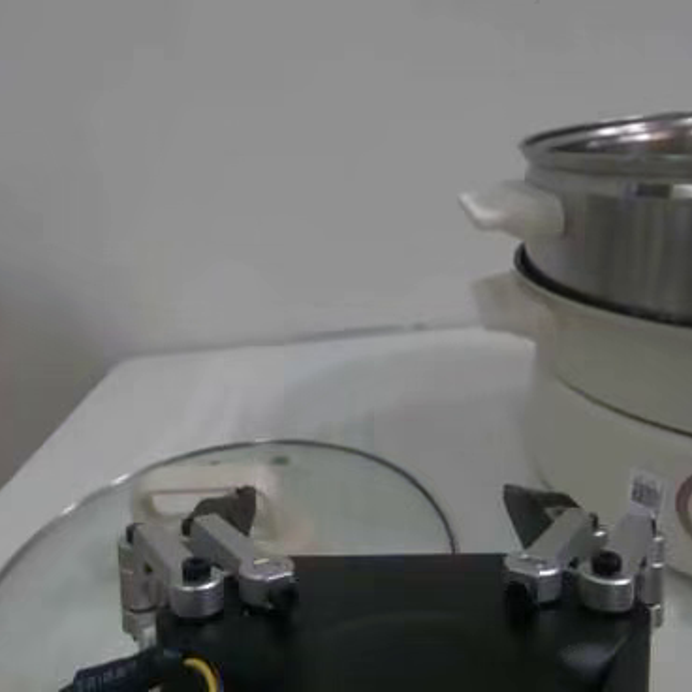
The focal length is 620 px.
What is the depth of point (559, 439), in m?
0.364
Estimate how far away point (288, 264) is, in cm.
69.0
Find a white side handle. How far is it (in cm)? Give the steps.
Pixel: (518, 209)
Endpoints: (465, 210), (563, 210)
Size in the image = 563 - 465 = 98 px
True size: about 5.1 cm
Depth = focal length * true size / size in the image = 620 * 5.1 / 98 = 32.3 cm
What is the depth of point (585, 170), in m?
0.287
